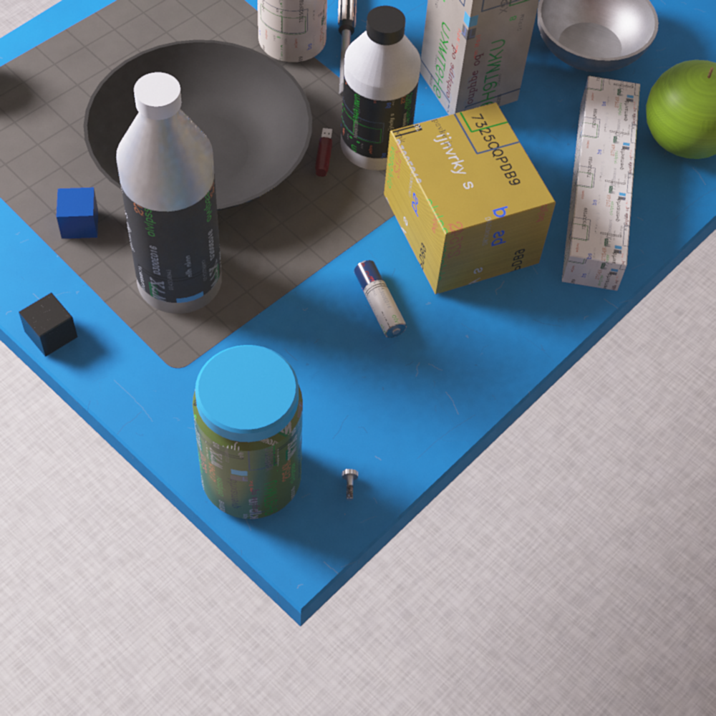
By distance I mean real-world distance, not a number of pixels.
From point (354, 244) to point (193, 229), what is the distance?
17.1 cm

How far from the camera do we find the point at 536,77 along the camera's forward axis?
1.180 metres

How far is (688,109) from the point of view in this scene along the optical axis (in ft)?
3.537

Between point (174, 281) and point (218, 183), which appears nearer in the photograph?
point (174, 281)

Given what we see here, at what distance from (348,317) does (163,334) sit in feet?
0.475

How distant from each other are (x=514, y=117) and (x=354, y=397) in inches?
12.69

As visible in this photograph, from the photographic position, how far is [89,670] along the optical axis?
1812 millimetres

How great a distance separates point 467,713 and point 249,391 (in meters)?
1.093

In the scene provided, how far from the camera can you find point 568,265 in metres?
1.040

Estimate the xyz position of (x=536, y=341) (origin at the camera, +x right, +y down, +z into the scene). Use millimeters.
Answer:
(140, -13, 1028)

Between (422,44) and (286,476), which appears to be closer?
(286,476)

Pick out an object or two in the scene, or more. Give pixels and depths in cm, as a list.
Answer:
- bottle (170,200): 90.8 cm
- box (467,197): 99.9 cm

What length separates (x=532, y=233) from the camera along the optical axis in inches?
40.33

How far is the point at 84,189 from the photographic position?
1.050 m

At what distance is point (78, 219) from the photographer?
1.039 metres

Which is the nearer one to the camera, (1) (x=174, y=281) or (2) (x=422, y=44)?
(1) (x=174, y=281)

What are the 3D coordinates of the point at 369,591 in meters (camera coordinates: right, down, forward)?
(0.017, 0.339, 1.893)

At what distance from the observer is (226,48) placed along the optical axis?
1129 millimetres
